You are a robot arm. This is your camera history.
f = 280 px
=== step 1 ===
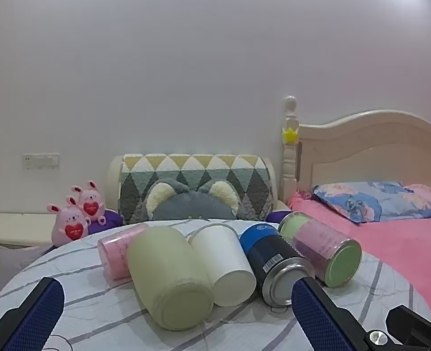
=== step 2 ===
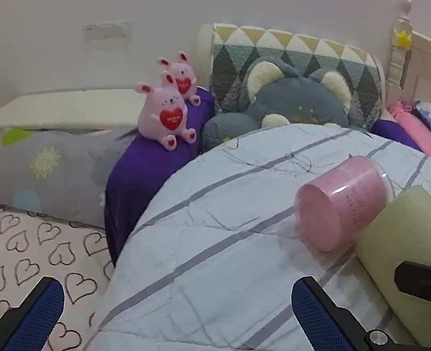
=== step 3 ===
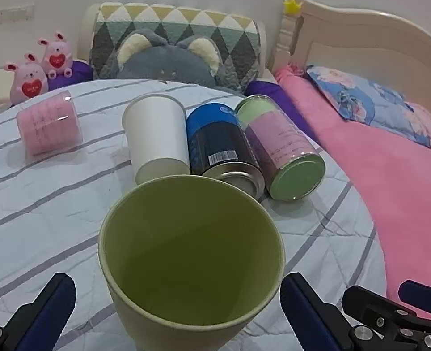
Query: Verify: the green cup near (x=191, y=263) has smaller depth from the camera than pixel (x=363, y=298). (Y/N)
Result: N
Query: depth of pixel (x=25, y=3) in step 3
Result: About 883 mm
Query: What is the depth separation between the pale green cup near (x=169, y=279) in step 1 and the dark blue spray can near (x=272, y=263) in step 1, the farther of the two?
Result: About 58 mm
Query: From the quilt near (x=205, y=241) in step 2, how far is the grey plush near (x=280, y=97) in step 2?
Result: About 714 mm
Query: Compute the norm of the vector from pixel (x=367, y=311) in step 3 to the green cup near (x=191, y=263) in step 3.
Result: About 112 mm
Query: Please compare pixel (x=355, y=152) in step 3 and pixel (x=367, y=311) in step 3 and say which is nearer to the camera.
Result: Pixel (x=367, y=311) in step 3
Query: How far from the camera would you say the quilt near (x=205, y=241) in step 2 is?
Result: About 205 mm
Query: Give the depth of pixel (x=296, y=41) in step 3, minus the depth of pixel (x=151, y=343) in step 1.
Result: 932 mm
